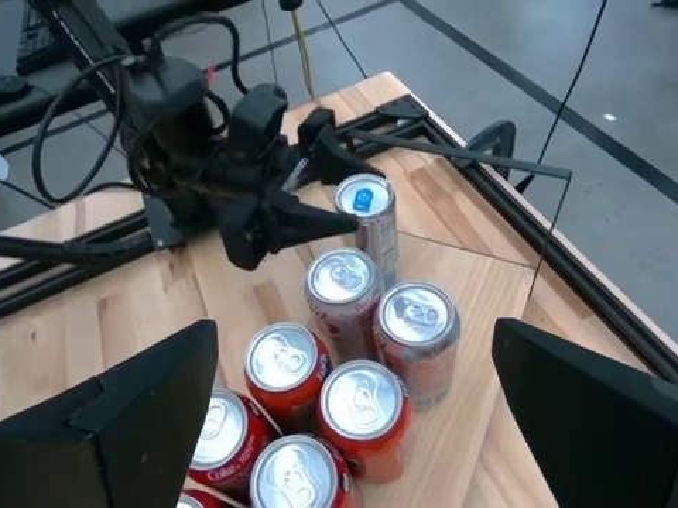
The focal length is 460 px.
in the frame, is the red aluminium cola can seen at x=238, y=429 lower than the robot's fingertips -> Yes.
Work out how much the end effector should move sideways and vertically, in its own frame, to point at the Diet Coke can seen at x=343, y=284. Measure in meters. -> The alignment correction needed for the Diet Coke can seen at x=343, y=284 in the gripper frame is 0.010 m to the right and 0.090 m down.
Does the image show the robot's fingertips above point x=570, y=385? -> Yes.
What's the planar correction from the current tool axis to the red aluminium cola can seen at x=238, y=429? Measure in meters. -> In the end effector's frame, pointing the fingers straight at the red aluminium cola can seen at x=238, y=429 calls for a shift of 0.064 m to the left and 0.161 m down.
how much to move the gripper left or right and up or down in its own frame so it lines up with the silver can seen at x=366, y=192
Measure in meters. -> Aligning the claw with the silver can seen at x=366, y=192 in the gripper's own frame takes 0.031 m to the right and 0.032 m down.
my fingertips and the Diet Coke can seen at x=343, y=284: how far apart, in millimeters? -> The fingertips are 248 mm from the Diet Coke can seen at x=343, y=284.
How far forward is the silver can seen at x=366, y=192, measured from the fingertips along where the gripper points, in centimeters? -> Approx. 29.6 cm.
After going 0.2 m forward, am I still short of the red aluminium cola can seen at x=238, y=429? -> no
